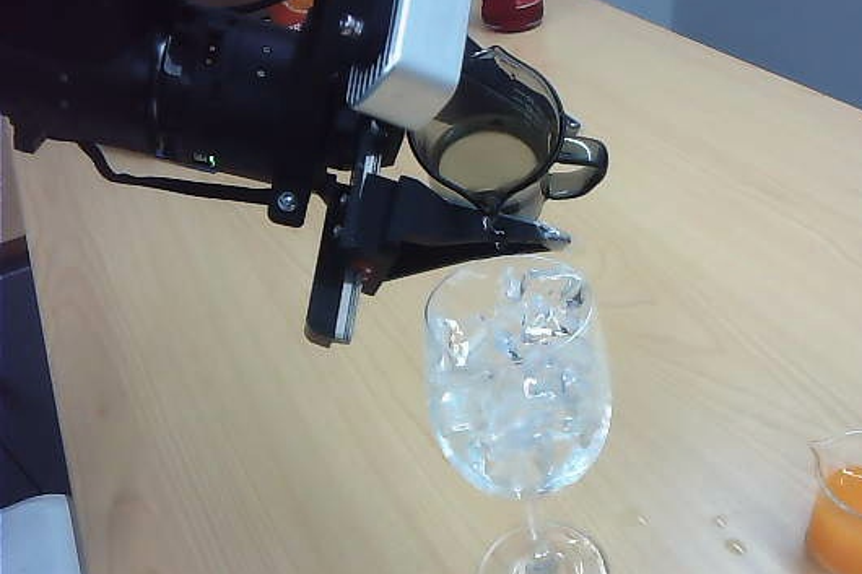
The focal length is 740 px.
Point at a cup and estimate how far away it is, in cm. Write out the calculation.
Pixel: (490, 148)
Endpoints: (453, 199), (557, 95)
Apparent size = √((557 - 453)² + (199 - 95)²) = 147 px
Real size ≈ 5.9 cm
Depth = focal length × real size / apparent size = 740 × 5.9 / 147 = 29.7 cm
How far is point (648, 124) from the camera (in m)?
0.807
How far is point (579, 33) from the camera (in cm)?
102.4
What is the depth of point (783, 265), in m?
0.605
